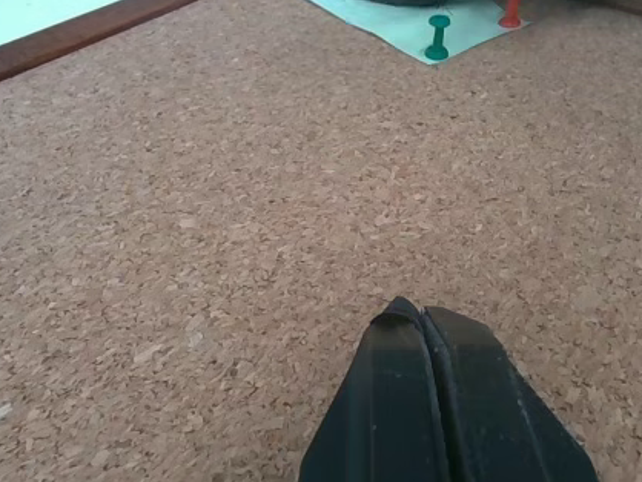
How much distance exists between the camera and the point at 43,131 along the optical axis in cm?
17.0

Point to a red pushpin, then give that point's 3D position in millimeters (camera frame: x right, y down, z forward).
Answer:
(512, 5), at (67, -83, 210)

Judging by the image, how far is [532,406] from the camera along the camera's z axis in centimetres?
7.1

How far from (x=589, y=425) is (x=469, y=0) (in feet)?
0.581

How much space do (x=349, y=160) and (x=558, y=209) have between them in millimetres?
52

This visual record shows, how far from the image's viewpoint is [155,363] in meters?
0.110

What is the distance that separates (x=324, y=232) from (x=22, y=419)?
0.221 feet

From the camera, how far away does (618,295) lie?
0.115 meters

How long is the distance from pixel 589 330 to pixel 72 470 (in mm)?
93

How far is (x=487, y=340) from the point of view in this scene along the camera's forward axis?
0.275ft

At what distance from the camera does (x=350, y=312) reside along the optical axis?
116 millimetres

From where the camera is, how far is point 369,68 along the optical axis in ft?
0.618

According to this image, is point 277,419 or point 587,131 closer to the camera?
point 277,419

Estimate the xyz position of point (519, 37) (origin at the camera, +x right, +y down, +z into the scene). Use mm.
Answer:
(67, -69, 201)

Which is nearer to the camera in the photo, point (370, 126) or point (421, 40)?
point (370, 126)

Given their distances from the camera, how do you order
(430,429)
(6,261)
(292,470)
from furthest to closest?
1. (6,261)
2. (292,470)
3. (430,429)

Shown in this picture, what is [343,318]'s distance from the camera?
11.5 centimetres

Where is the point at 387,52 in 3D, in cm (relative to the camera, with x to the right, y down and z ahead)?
(2.2, -6.0, 19.6)
